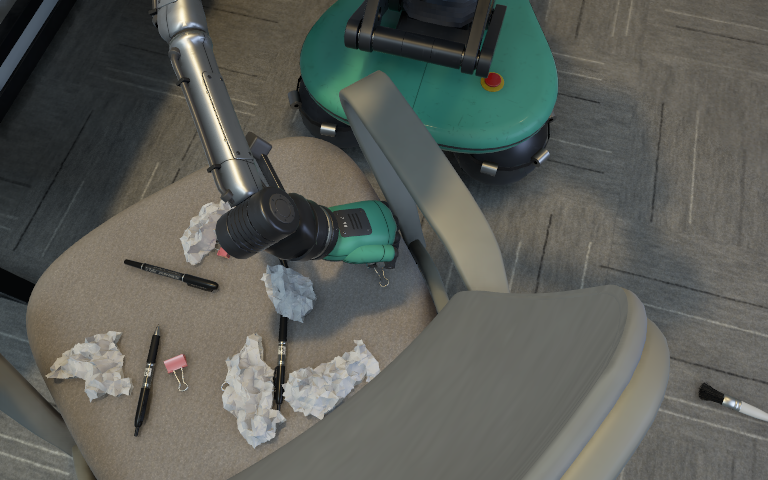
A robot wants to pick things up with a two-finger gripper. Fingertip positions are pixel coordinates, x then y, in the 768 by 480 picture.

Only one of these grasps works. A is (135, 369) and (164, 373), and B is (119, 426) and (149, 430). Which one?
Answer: A

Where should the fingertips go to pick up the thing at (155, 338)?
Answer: [[134, 392], [158, 391]]

